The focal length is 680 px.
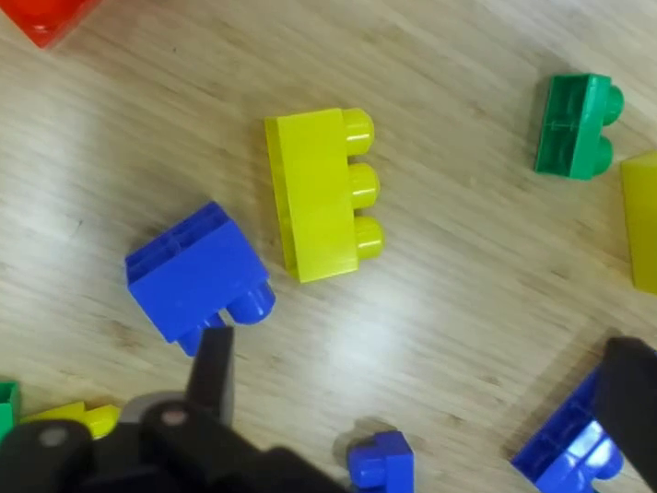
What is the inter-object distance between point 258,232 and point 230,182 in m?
0.03

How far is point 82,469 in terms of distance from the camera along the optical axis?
0.328ft

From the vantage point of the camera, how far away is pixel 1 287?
1.207ft

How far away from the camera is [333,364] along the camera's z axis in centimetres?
43.8

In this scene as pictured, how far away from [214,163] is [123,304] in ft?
0.32

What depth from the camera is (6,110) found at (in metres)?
0.35

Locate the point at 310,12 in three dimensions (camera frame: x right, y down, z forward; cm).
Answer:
(-1.1, -13.2, 38.9)

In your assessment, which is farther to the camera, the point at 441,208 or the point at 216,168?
the point at 441,208

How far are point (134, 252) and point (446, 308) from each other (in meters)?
0.21

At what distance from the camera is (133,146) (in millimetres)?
375

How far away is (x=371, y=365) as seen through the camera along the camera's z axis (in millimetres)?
448

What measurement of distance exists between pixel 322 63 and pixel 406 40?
5.4cm

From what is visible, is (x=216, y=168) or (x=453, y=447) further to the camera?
(x=453, y=447)

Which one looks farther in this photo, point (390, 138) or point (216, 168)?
point (390, 138)

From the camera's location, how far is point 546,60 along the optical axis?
43.8 cm

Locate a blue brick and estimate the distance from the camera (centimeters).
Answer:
[569,455], 47.7 centimeters

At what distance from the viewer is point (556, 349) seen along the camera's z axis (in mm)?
488

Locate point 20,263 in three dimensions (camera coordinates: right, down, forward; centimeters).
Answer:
(-17.1, 0.9, 36.8)
